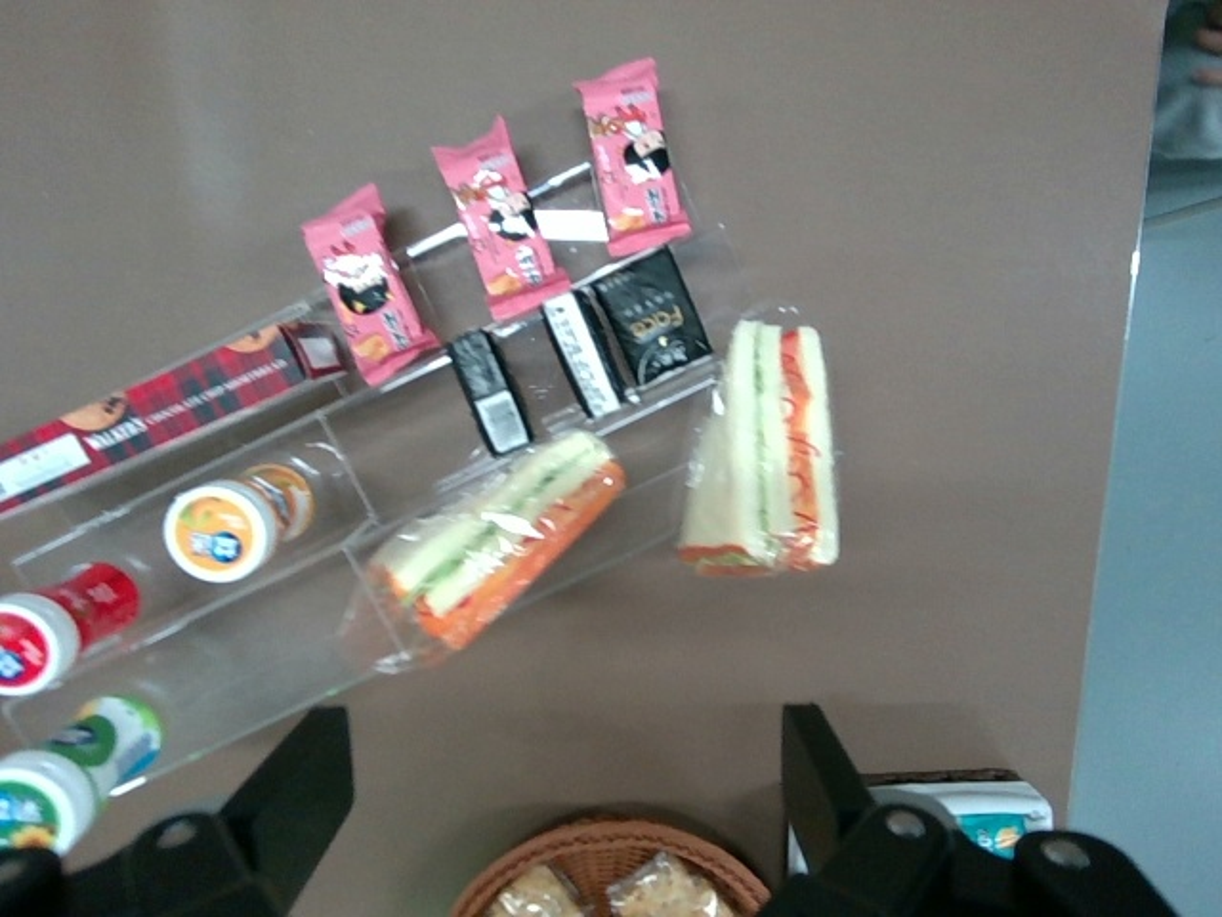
Would the sandwich @ (760, 497) go between two walls 9 centimeters apart?
Answer:
yep
